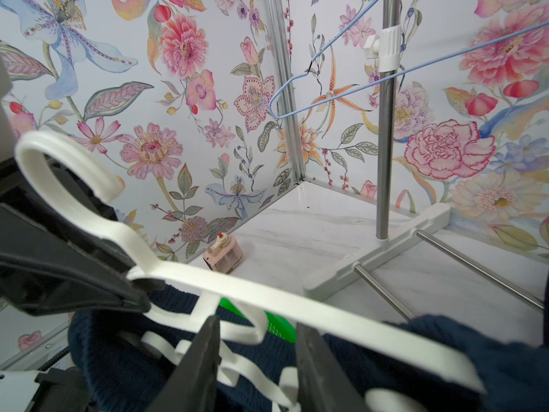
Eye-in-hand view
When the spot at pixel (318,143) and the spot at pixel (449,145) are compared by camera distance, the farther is the spot at pixel (318,143).
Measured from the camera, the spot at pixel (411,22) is 0.465 metres away.
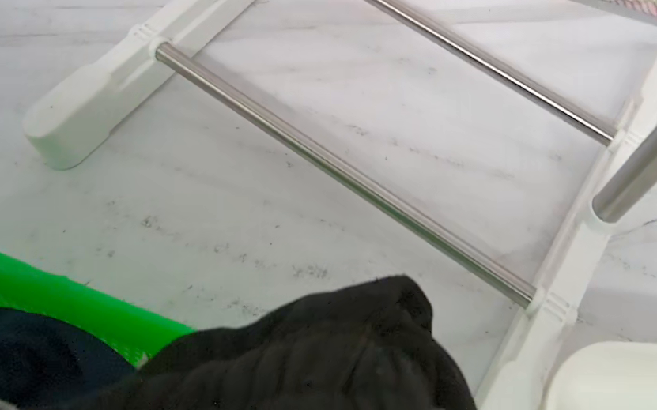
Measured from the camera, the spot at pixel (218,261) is 0.426 metres away.
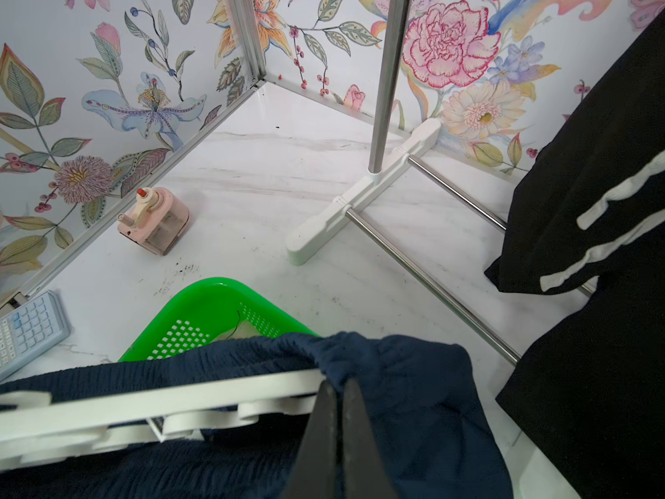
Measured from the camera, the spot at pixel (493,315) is 0.416 metres away.
